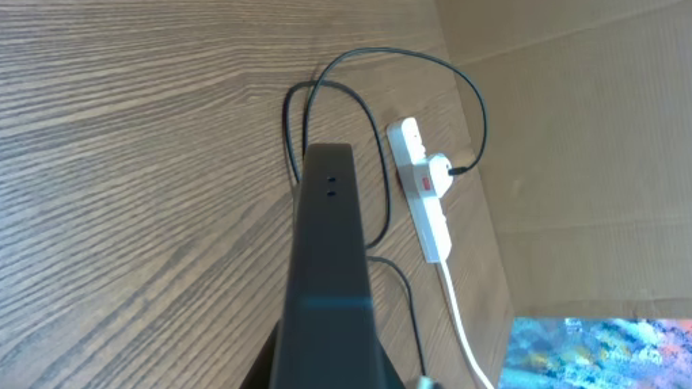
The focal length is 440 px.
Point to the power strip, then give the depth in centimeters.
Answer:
(422, 199), 60.2 centimeters

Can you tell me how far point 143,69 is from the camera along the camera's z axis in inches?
11.20

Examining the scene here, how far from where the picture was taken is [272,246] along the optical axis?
366 mm

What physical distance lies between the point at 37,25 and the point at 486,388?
0.811 metres

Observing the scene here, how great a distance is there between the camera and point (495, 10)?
0.844m

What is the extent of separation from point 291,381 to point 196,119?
0.286 m

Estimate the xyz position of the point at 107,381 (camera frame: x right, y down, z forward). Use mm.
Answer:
(-130, 102, 236)

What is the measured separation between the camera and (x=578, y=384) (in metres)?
1.059

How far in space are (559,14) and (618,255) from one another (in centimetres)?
48.6

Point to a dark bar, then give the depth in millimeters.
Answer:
[330,296], 77 millimeters

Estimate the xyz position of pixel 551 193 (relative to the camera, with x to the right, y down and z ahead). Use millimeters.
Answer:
(420, -3, 914)

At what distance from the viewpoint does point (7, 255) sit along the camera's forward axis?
0.205 metres

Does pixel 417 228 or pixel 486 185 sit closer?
pixel 417 228

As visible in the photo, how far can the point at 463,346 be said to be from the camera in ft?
2.328

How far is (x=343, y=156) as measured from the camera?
12.3 cm

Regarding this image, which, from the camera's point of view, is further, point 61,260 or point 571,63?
point 571,63

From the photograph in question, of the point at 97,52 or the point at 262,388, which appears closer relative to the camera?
the point at 262,388

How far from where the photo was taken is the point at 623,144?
824 millimetres

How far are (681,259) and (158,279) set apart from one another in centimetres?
95.1
